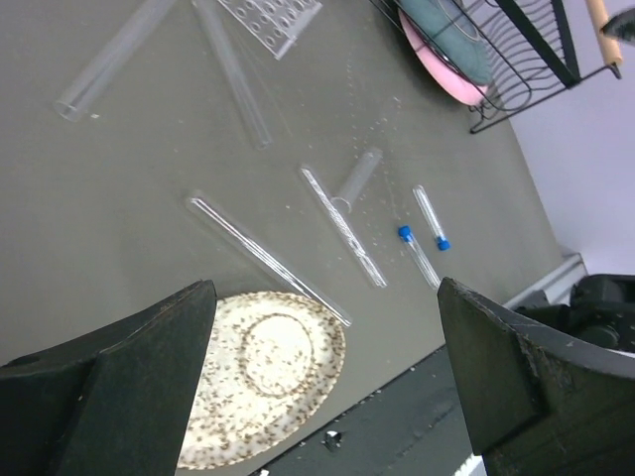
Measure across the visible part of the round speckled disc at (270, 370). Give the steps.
Real size: about 12.2 cm
Opposite edges: (249, 456), (290, 293)
Size in the image = sqrt((290 - 249)^2 + (456 - 293)^2) = 168 px
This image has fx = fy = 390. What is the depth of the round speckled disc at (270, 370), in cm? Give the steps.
Distance from the camera = focal length * real size / size in the image = 390 * 12.2 / 168 = 28.3 cm
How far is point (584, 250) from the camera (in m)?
0.742
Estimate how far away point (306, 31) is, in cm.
44.8
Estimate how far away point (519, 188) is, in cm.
67.5
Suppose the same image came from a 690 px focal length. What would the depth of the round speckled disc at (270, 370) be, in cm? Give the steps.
Distance from the camera = focal length * real size / size in the image = 690 * 12.2 / 168 = 50.1 cm
